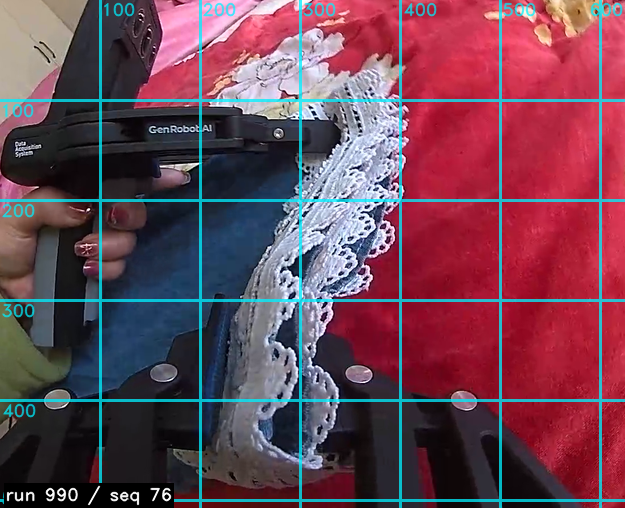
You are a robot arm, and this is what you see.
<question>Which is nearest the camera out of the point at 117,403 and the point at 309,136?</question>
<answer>the point at 117,403</answer>
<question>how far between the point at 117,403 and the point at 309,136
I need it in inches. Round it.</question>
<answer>6 in</answer>
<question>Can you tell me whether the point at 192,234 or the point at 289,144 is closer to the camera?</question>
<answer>the point at 289,144</answer>
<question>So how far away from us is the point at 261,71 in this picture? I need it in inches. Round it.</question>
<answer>14 in</answer>
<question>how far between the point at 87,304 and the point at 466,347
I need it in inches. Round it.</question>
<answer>8 in</answer>
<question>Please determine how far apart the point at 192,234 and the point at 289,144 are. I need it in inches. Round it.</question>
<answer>3 in</answer>
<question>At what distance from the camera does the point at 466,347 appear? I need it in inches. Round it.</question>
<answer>4 in</answer>
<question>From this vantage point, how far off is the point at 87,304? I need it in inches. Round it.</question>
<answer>7 in</answer>
